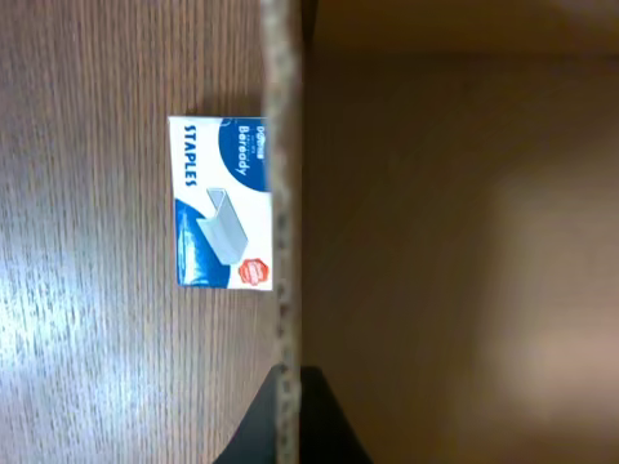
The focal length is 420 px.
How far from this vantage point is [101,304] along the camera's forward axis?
14.8 cm

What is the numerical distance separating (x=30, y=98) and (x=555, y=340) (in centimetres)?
19.8

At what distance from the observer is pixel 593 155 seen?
0.138m

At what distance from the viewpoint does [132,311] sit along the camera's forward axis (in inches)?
5.86

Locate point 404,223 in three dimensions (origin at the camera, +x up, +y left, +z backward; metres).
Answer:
(0.003, -0.032, -0.143)

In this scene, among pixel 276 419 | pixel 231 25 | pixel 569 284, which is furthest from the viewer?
pixel 569 284

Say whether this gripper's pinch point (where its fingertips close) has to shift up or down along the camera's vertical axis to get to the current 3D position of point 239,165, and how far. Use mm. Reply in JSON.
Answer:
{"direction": "up", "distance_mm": 54}

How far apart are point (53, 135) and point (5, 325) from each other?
0.074 m

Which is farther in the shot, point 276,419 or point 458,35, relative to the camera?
point 458,35

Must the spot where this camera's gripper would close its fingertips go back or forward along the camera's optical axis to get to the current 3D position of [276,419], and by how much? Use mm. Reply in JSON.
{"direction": "back", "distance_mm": 28}

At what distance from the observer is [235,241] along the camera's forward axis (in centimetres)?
12.5

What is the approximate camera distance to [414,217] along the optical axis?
14.3cm

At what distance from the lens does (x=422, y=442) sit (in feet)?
0.540

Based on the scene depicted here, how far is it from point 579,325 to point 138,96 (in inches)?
6.74

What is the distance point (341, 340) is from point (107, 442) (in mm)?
103

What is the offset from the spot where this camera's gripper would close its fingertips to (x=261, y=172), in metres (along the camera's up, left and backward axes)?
(0.052, 0.011, -0.025)

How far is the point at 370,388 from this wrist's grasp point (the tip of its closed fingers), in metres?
0.073

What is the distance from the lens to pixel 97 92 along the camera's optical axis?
0.129m

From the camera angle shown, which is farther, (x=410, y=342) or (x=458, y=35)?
(x=410, y=342)

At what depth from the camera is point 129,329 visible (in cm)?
15.1

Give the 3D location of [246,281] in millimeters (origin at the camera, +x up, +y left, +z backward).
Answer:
(-15, 19, -129)

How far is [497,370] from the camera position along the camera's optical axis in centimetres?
15.7

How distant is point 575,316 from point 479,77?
9.2 centimetres

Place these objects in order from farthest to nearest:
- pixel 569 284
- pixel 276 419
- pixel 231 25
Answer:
pixel 569 284 → pixel 231 25 → pixel 276 419

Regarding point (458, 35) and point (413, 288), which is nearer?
point (458, 35)

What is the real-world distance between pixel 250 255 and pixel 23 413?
120 mm

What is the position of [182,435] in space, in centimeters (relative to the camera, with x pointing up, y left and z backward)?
(-8.0, 5.0, -16.3)
